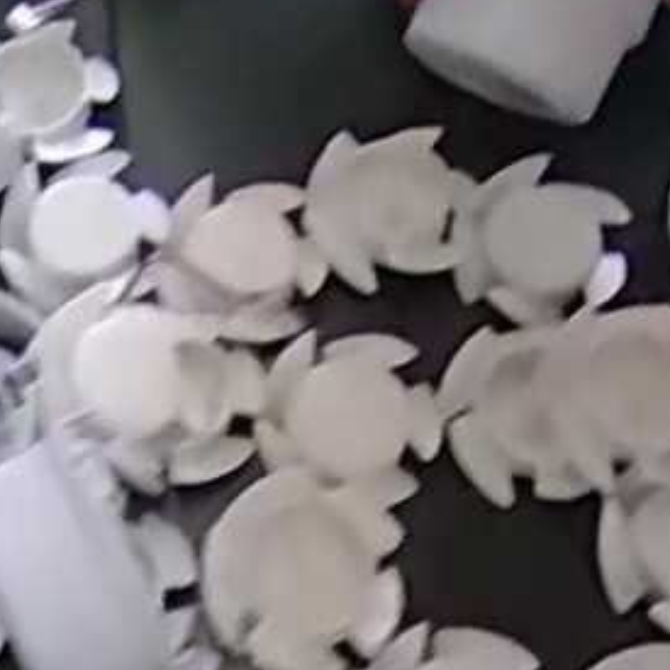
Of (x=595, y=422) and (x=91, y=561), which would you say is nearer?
(x=91, y=561)

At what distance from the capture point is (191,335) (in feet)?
1.17

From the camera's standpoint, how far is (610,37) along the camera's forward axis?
0.37 metres

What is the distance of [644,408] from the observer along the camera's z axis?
356 mm

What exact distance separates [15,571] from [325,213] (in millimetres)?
119

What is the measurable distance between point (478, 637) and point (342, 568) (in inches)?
1.34

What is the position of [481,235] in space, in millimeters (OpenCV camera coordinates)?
(35, -24, 374)

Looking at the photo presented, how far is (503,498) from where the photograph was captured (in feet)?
1.18

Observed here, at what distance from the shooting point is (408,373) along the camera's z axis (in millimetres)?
364

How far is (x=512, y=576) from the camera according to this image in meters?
0.36

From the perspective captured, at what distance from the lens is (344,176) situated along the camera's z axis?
0.38 meters

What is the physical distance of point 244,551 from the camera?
32.9cm

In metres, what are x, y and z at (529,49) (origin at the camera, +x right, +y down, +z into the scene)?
(0.046, -0.067, 0.366)

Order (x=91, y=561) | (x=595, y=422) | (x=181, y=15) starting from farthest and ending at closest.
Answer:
(x=181, y=15)
(x=595, y=422)
(x=91, y=561)

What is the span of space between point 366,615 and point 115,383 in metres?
0.07

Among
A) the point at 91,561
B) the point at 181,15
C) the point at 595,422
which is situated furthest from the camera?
the point at 181,15

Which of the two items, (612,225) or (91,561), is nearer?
(91,561)

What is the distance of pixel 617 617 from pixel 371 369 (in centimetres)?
7.6

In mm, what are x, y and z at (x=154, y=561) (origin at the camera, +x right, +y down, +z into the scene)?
(-39, 49, 340)

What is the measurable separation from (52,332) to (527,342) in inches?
4.34

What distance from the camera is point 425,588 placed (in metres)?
0.36

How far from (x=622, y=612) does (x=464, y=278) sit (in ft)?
0.27

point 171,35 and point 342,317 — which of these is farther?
point 171,35
